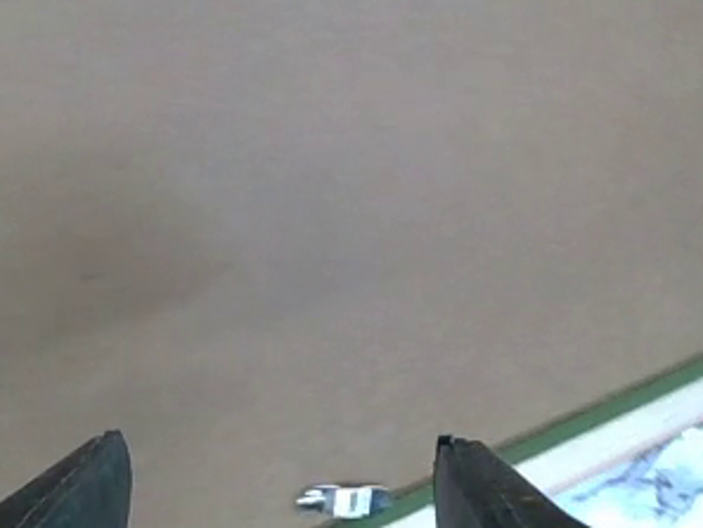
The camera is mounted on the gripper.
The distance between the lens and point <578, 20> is 232 millimeters.
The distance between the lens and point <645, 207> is 257 millimeters.
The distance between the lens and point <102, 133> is 191 millimeters.
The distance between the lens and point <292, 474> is 233 millimeters.
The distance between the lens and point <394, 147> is 220 millimeters.
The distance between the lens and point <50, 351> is 199 millimeters.
